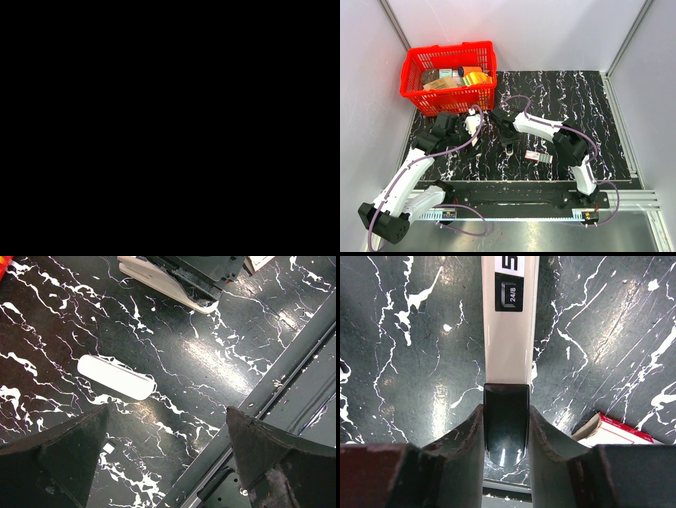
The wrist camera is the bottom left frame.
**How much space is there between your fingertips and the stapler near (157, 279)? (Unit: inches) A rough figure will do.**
roughly 8 in

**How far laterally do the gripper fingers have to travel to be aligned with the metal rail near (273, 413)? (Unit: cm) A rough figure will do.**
17 cm to the right to line up with the metal rail near (273, 413).

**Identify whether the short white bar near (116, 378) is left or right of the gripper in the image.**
Looks like left.

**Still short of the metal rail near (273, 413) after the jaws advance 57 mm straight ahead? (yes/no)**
Yes.

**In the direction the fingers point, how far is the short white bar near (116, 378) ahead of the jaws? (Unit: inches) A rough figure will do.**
Estimated 4 in.

